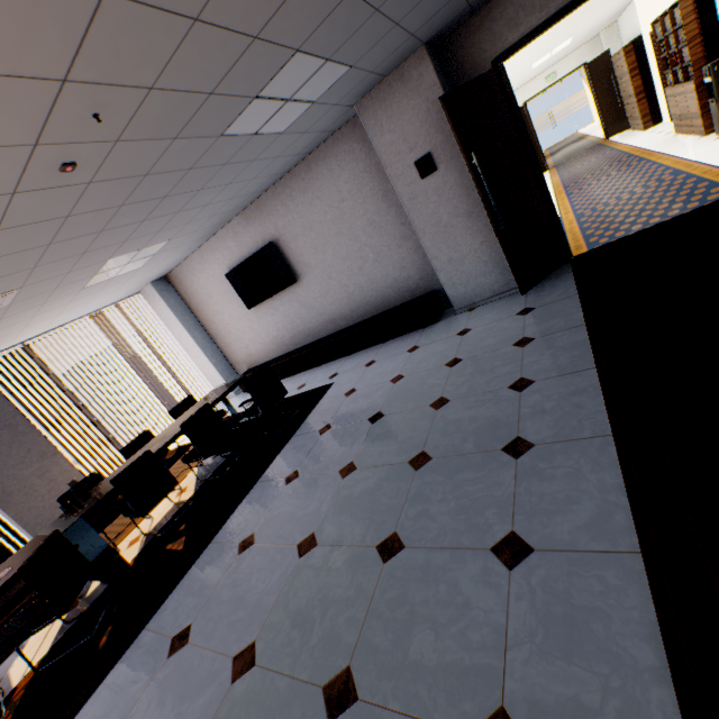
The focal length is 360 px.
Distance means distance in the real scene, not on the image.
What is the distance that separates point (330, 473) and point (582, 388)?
2200mm

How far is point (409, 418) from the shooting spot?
3.47 meters

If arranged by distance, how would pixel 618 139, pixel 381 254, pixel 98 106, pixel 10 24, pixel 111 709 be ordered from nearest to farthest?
pixel 10 24 < pixel 98 106 < pixel 111 709 < pixel 381 254 < pixel 618 139

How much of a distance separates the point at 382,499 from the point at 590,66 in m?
15.8

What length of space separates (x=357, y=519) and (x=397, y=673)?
3.45 ft

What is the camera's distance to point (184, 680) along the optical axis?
7.25 feet

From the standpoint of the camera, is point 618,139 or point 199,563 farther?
point 618,139

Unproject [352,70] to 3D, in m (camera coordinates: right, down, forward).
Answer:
(-0.07, -2.76, 3.43)

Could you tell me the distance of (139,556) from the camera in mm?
3920

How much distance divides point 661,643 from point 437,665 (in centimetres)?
85

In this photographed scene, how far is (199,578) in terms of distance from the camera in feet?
9.96

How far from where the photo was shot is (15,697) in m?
2.94

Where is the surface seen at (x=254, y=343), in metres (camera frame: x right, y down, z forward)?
(-2.29, -0.36, 7.84)

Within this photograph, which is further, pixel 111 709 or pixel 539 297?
pixel 539 297

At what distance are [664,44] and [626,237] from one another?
5.67 metres

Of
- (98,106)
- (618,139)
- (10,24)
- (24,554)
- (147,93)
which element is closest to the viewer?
(10,24)

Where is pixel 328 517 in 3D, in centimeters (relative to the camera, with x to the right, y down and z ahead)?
(-24, 124, 283)

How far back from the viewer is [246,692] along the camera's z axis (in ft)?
6.33

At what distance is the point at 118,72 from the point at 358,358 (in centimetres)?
449

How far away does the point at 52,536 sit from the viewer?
3.22m

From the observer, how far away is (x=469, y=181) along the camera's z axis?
436 centimetres

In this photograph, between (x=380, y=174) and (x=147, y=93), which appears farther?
(x=380, y=174)

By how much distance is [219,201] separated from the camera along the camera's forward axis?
16.3ft
